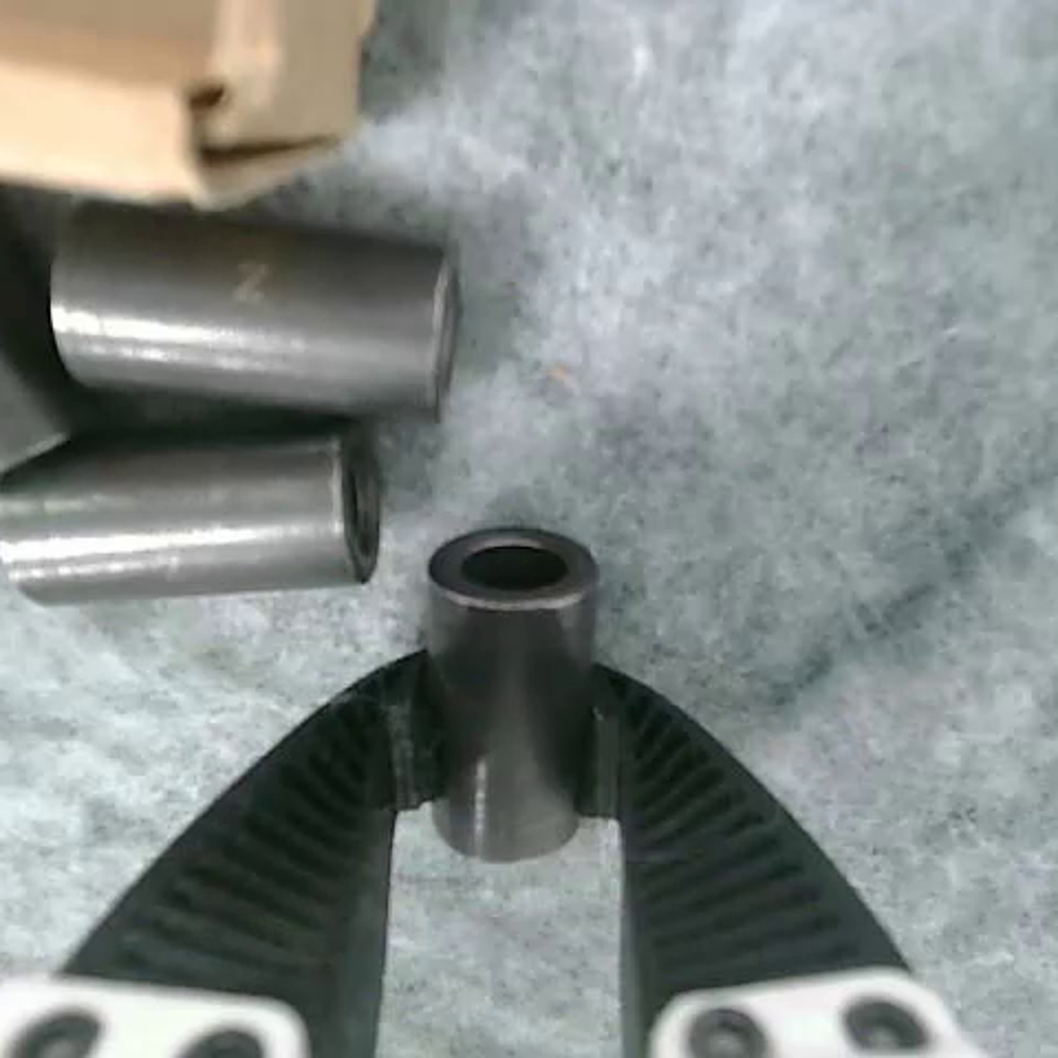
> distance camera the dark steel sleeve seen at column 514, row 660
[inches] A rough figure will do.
Around 4 in.
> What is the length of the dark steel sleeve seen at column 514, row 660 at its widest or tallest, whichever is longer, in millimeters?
Around 38 mm long.
